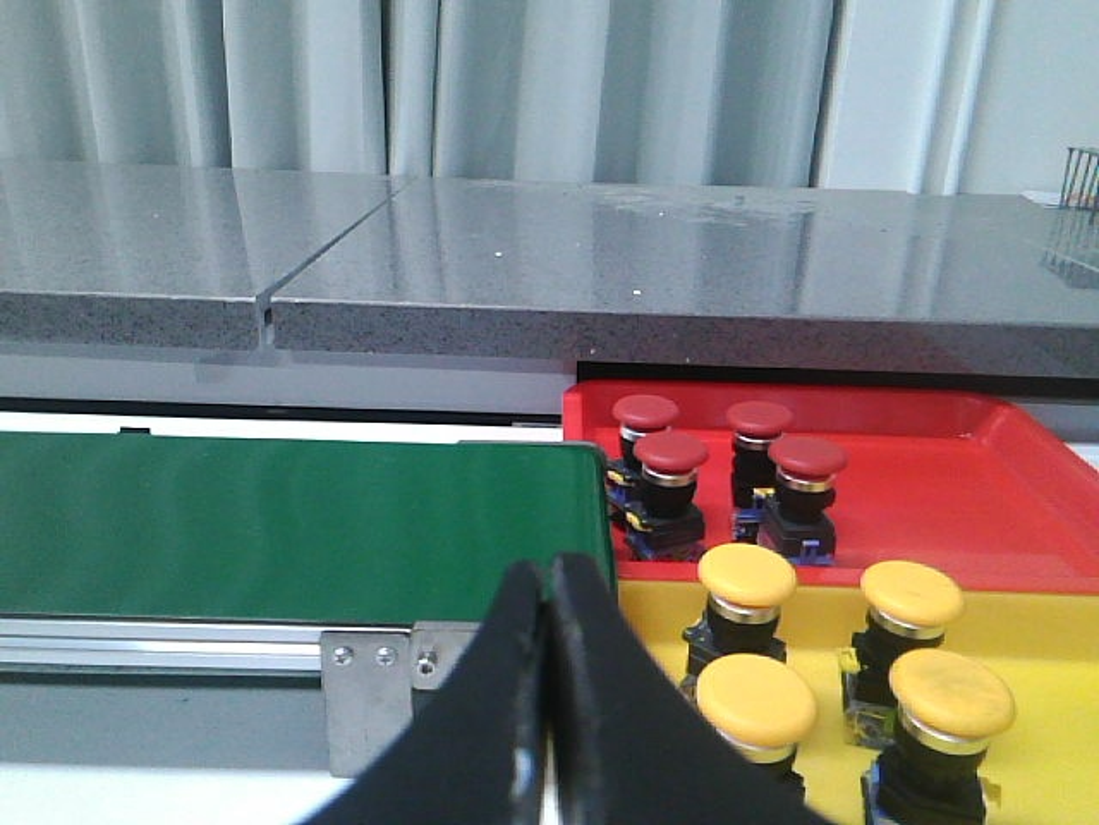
[request] Quick one: is the yellow button near column 742, row 574 under 0.056 metres wide? True or false?
[reply] true
[request] How far is the yellow button near column 742, row 574 from me, looking through this camera, in m? Tell me briefly.
[reply] About 0.331 metres.
[request] For the red tray near column 955, row 482 and the yellow tray near column 1039, row 640, whose distance to the camera is larger? Tell me briefly.
[reply] the red tray
